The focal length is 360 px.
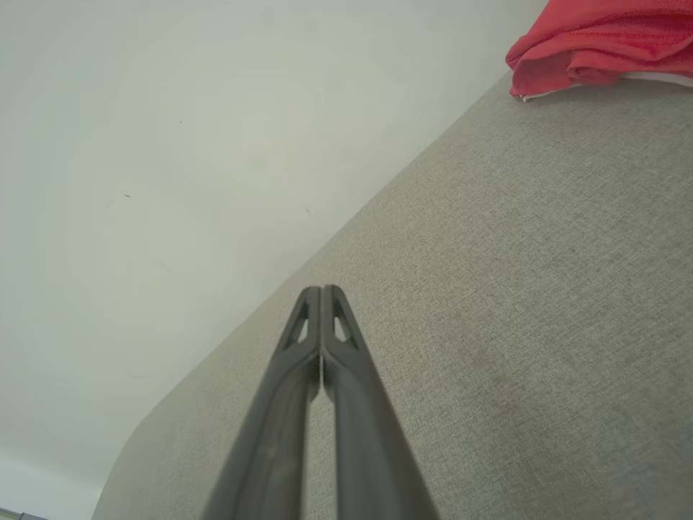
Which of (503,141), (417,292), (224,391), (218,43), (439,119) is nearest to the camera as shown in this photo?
(417,292)

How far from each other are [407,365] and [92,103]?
0.60 m

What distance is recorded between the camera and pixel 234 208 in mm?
617

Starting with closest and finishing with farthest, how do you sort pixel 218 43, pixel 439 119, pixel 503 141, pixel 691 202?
pixel 691 202, pixel 503 141, pixel 218 43, pixel 439 119

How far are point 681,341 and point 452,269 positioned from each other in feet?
0.46

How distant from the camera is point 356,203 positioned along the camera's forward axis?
635 mm

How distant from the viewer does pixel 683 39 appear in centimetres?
21.2

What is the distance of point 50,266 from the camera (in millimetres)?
624

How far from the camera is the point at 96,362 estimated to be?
717 mm

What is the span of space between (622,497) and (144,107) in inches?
26.23

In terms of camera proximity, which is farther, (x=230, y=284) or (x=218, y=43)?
(x=230, y=284)

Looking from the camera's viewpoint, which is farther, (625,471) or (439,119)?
(439,119)

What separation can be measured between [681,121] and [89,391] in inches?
39.91

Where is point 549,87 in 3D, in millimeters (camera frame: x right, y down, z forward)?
(172, -147, 313)

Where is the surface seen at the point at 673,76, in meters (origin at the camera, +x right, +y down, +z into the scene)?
(0.199, -0.112, 0.220)

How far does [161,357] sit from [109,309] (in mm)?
143

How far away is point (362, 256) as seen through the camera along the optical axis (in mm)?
392

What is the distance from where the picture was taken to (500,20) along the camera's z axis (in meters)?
0.54

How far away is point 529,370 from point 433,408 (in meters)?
0.06

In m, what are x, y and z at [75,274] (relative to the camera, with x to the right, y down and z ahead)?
(-0.507, 0.025, 0.635)

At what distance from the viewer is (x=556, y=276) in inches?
7.73

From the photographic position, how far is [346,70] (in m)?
0.55

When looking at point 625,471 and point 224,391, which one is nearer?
point 625,471
